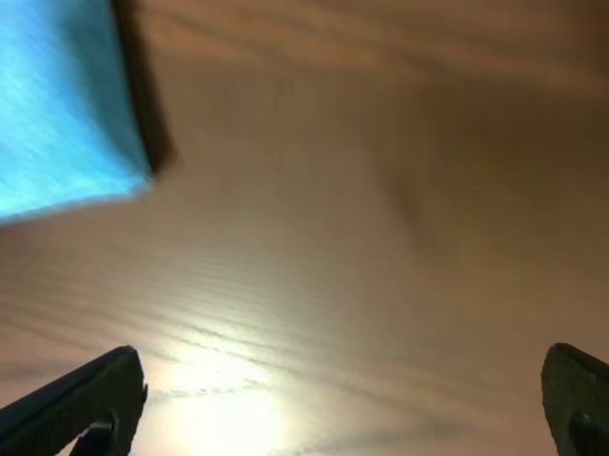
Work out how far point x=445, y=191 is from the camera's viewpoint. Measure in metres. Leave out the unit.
0.216

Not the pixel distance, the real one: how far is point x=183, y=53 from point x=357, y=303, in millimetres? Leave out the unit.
173

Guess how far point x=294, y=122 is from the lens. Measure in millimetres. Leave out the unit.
230

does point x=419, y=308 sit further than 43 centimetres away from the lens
no

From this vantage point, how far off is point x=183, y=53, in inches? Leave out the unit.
9.5

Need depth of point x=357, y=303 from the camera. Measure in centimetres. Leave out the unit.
22.4

